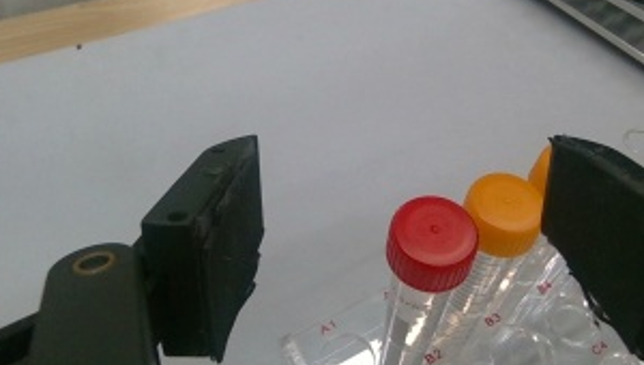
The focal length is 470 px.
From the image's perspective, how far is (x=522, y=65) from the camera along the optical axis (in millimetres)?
348

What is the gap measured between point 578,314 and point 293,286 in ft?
0.447

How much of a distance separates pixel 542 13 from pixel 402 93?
0.176 metres

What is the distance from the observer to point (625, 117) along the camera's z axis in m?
0.311

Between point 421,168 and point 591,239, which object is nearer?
point 591,239

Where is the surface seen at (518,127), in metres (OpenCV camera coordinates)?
(0.133, -0.037, 0.305)

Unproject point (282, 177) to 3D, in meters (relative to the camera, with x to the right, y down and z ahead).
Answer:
(-0.023, -0.004, 0.281)

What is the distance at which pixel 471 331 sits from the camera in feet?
0.495

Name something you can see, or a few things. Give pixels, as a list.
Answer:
- clear rack [331, 363]

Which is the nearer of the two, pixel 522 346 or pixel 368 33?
pixel 522 346

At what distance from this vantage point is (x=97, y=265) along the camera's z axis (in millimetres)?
72

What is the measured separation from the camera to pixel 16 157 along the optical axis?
0.293 meters

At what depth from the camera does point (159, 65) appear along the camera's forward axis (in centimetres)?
34.9

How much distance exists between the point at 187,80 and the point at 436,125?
17.9 cm

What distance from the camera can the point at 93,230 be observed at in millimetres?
259

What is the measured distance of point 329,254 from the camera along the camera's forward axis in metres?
0.248

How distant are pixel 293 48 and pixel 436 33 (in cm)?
12.0

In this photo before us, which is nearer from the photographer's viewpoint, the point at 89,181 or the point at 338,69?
the point at 89,181
